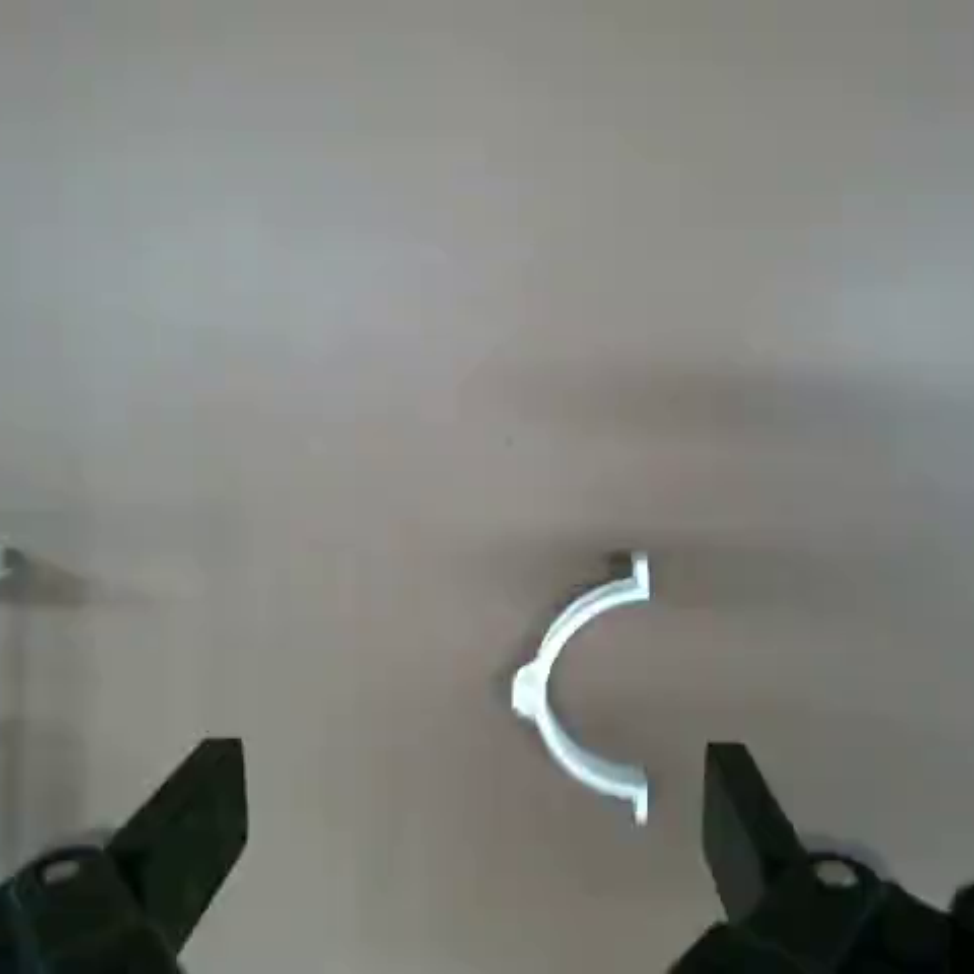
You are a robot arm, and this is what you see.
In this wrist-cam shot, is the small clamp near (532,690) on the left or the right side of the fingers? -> Right.
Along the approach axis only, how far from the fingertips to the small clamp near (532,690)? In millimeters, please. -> Roughly 260 millimeters.
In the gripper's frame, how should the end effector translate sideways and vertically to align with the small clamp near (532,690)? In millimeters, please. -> Right by 10 millimeters, then down by 87 millimeters.
